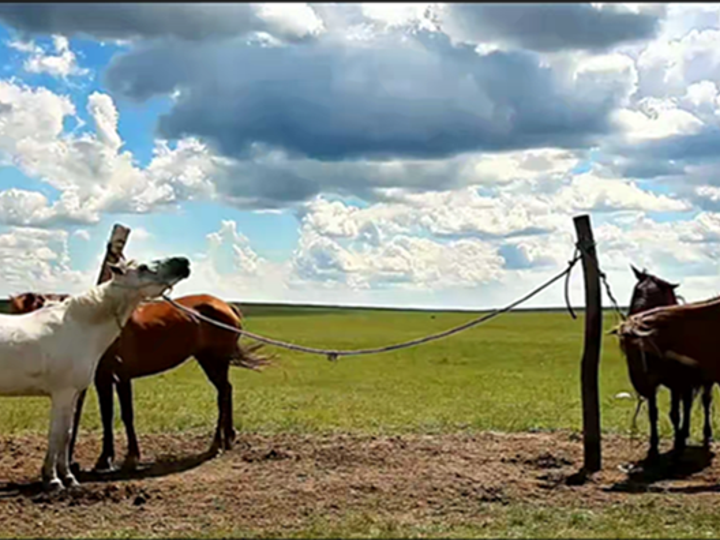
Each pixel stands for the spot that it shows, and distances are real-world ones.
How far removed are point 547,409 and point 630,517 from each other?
33.1ft

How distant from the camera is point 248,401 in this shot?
65.3ft

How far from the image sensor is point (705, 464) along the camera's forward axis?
11.0 meters

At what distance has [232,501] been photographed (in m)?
8.74

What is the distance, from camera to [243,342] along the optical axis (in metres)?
12.8

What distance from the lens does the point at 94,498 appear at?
8.67m

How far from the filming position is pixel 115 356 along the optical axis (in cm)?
1085

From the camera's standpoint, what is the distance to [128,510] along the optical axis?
27.1ft

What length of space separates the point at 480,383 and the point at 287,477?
54.6 feet

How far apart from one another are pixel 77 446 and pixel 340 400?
888cm

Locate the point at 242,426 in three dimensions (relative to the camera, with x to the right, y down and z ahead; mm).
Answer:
(-1760, 2329, 14435)

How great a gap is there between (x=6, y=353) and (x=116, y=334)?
1051 mm

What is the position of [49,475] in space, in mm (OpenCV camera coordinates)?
(-2892, 1914, 8995)

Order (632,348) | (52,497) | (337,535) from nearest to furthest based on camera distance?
(337,535), (52,497), (632,348)

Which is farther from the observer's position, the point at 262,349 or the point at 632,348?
the point at 262,349

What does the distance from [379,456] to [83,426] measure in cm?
600

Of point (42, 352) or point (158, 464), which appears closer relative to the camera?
point (42, 352)

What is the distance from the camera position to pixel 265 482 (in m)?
9.78

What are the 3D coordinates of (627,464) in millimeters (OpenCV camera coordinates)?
(3037, 2203, 11041)

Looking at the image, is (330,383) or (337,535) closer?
(337,535)

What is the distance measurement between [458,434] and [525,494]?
422 cm

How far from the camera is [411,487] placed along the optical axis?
935cm

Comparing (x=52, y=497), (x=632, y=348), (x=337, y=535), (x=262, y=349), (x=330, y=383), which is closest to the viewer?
(x=337, y=535)
